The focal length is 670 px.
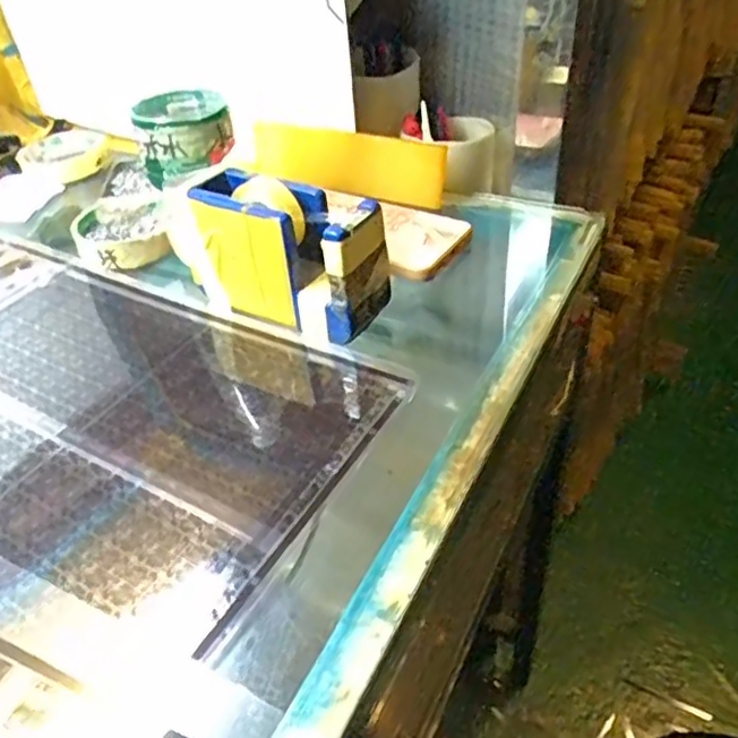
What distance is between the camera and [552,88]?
0.500 m

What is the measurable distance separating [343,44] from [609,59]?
0.244m

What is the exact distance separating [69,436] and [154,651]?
149 mm

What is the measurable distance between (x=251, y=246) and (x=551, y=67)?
10.41 inches

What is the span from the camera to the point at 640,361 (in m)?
1.118

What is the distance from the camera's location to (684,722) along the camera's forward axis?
3.191ft

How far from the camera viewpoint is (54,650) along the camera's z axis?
27.2 cm

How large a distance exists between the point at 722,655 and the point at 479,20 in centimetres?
98.4

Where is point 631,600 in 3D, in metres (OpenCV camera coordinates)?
(0.426, 0.376, 1.089)

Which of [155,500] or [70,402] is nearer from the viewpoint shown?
[155,500]

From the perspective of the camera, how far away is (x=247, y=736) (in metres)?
0.245

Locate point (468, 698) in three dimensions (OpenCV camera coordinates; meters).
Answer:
(0.146, 0.486, 0.988)

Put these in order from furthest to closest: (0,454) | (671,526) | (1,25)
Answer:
(671,526) > (1,25) > (0,454)

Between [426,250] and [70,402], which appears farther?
[426,250]

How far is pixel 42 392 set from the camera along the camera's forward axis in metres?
0.402

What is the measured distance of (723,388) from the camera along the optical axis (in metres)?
1.430

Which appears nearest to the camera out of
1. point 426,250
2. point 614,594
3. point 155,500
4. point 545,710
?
point 155,500

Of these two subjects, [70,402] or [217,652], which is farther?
[70,402]

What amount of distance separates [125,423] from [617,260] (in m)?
0.762

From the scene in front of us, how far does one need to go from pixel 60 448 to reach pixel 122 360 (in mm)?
74

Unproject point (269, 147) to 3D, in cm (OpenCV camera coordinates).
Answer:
(-8.8, -19.6, 59.3)

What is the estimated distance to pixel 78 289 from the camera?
19.21 inches

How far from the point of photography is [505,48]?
1.858ft
